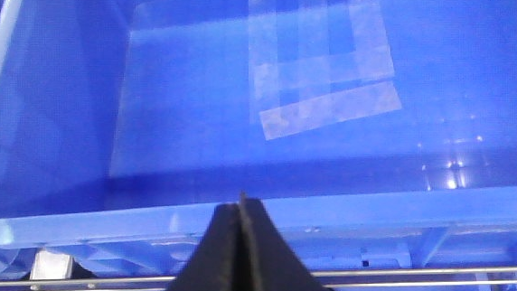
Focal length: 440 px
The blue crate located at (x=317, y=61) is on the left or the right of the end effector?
right
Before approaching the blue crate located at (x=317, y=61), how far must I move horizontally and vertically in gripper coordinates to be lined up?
right: 0.080 metres; down: 0.035 metres
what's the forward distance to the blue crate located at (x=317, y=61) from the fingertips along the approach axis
about 0.334 metres
